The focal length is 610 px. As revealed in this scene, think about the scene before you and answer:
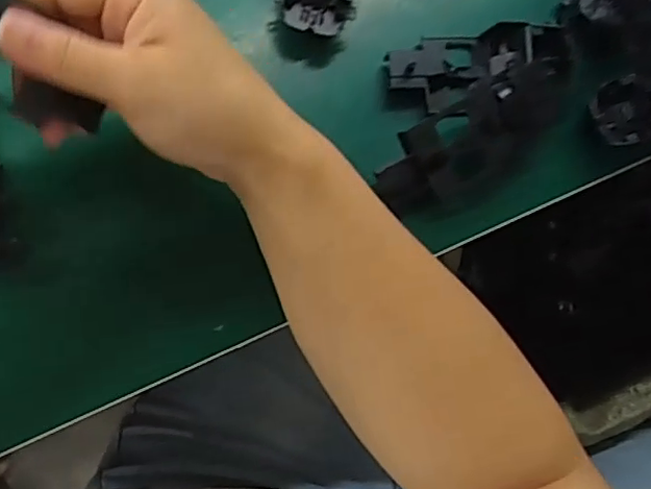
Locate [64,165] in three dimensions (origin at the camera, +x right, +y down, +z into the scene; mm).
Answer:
(-138, -41, 305)

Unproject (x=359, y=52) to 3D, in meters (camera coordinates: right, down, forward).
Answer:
(0.016, -0.105, 0.356)

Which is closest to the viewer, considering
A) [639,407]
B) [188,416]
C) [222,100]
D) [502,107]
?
[222,100]

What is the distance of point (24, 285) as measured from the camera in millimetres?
305

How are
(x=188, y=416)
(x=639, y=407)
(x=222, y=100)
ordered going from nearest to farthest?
(x=222, y=100) → (x=188, y=416) → (x=639, y=407)

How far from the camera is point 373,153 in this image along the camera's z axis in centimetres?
34.1

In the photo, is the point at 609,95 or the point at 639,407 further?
the point at 639,407

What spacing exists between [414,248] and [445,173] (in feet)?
0.209

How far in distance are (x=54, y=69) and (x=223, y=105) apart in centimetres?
6.6

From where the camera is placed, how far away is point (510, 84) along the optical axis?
0.337 metres

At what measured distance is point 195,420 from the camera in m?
0.475

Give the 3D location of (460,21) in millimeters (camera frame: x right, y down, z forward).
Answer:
(72, -122, 365)

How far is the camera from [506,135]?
0.342 metres

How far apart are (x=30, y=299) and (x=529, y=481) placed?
26.2 centimetres

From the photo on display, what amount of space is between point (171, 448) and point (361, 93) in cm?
31.1

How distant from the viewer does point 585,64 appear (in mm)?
358

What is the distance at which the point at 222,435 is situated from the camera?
1.548 feet

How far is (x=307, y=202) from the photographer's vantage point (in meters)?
0.265

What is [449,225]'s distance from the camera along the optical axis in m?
0.338

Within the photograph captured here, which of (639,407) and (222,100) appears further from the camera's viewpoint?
(639,407)

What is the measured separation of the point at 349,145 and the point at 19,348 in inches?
8.26

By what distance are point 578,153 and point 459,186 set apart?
7.0 centimetres
